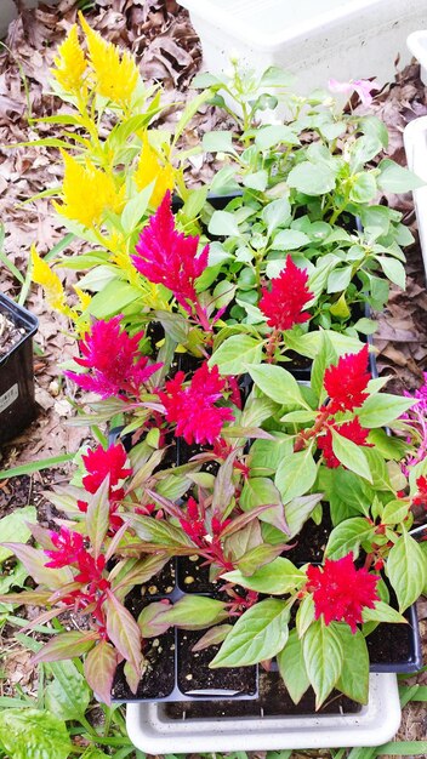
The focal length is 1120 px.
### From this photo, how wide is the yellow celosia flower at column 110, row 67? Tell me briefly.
1.4 inches or so.

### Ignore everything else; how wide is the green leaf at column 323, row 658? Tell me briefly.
About 1.2 inches across.

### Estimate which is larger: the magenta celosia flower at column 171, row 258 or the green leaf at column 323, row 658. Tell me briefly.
That's the magenta celosia flower.

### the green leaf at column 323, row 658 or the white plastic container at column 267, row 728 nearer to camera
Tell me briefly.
The green leaf is closer to the camera.

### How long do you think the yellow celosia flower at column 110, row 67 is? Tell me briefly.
Looks like 3.5 inches.

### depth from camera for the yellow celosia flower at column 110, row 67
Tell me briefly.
That's 38.2 inches.

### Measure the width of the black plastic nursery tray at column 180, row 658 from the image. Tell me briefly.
5.0 inches

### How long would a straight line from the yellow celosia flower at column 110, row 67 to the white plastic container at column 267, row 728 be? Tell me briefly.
About 24.8 inches, straight-line.

